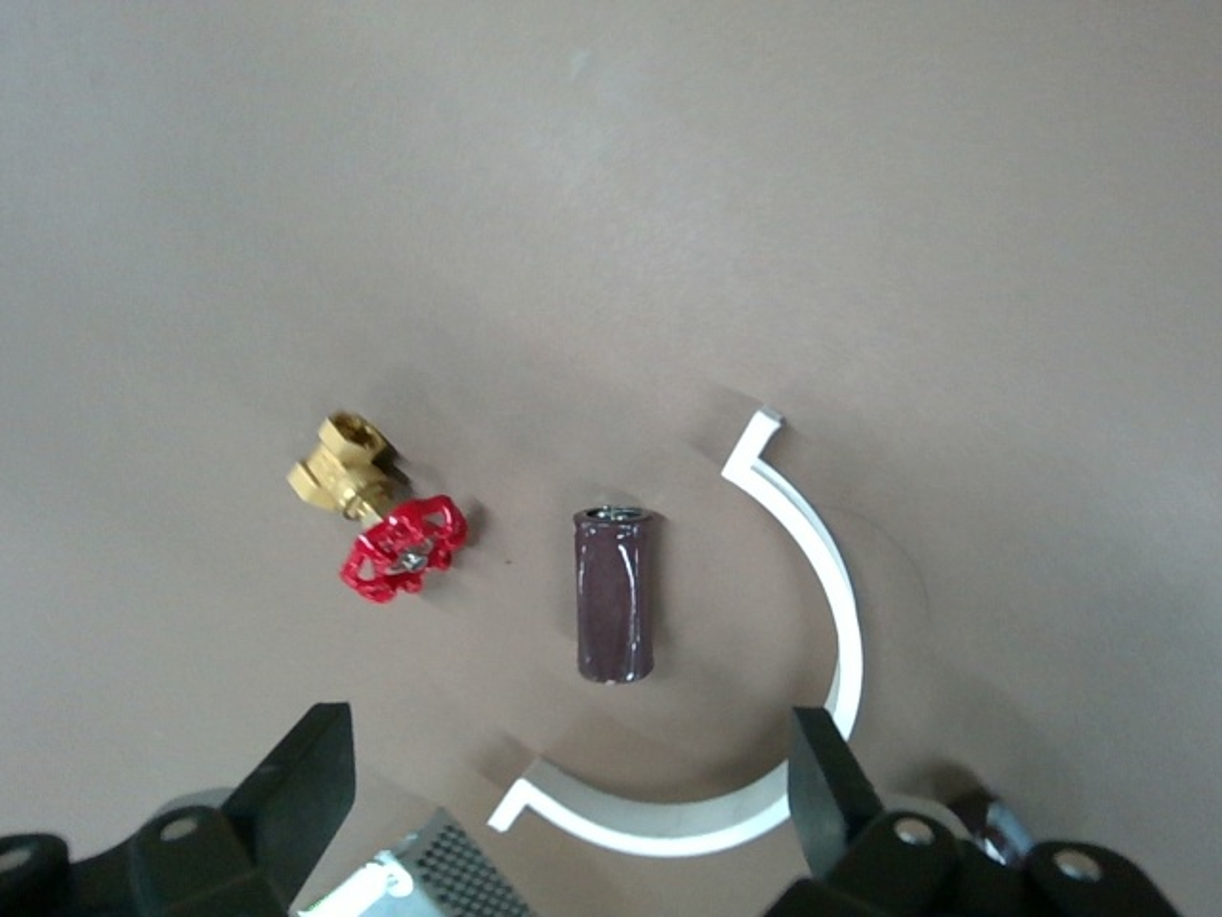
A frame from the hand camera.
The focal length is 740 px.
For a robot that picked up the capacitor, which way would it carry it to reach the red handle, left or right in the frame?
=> left
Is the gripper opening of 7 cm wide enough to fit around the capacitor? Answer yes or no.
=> yes
